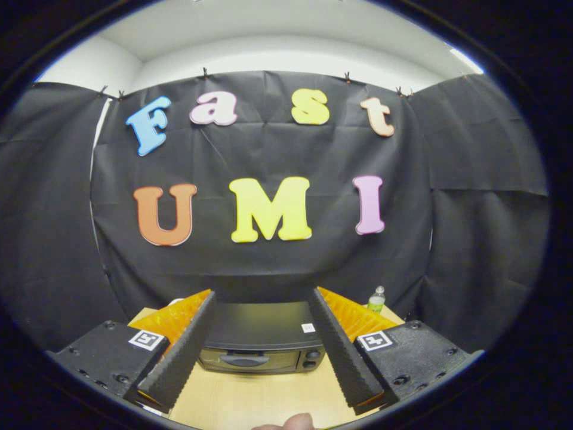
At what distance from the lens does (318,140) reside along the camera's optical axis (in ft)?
2.882

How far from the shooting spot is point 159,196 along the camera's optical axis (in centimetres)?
73.8

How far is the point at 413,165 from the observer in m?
0.915

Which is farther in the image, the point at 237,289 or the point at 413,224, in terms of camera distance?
the point at 413,224

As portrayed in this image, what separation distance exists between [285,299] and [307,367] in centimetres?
46.9

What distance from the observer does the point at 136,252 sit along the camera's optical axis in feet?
2.260

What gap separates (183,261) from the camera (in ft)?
2.414

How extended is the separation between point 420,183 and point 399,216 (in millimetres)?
283

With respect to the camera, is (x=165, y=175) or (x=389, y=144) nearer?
(x=165, y=175)

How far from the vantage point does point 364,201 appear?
0.859 m

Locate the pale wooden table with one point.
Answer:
[262,401]

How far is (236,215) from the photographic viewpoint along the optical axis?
31.35 inches

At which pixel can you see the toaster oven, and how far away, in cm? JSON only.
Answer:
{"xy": [260, 341], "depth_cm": 36.0}

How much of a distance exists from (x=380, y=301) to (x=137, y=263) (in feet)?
3.368

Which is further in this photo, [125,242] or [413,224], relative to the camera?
[413,224]

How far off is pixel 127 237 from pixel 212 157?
1.937 feet

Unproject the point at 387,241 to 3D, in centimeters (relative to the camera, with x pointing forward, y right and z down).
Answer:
(87.8, 50.6, 14.4)

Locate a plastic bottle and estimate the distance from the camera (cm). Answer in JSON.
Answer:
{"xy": [375, 298], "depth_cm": 57.0}

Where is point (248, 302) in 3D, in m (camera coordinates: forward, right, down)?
(0.767, -0.161, 0.440)

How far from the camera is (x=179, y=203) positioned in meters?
0.754
